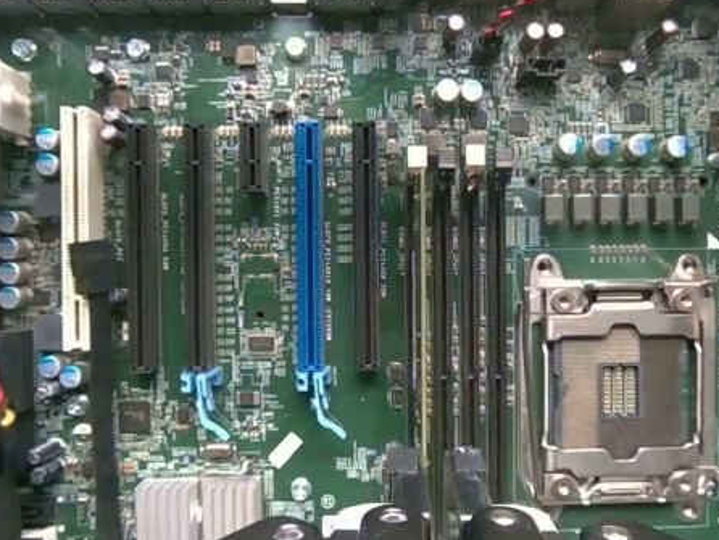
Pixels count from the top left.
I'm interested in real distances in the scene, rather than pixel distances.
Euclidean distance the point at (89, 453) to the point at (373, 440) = 4.2 in
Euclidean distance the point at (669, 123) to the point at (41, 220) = 9.5 in
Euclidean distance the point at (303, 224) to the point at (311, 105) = 1.8 in
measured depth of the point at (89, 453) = 9.5 in
